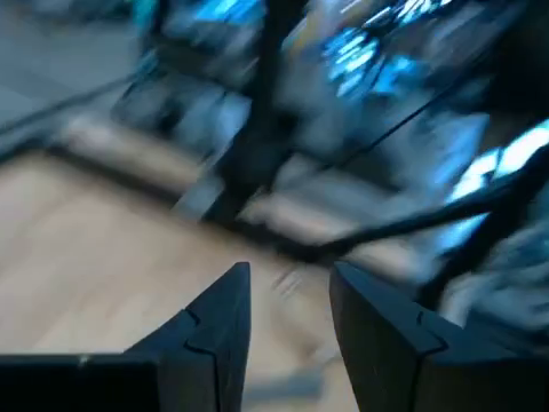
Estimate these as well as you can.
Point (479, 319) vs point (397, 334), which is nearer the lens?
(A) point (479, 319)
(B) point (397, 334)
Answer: B
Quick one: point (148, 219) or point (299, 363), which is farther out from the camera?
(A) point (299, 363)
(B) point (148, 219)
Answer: B
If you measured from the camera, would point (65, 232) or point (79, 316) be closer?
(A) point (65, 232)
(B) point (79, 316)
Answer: B
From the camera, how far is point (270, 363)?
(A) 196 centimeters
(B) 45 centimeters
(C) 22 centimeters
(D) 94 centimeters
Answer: B
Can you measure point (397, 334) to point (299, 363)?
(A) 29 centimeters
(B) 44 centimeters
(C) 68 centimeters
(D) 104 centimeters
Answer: B
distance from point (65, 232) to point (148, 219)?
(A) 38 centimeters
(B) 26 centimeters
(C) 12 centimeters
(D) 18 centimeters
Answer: C
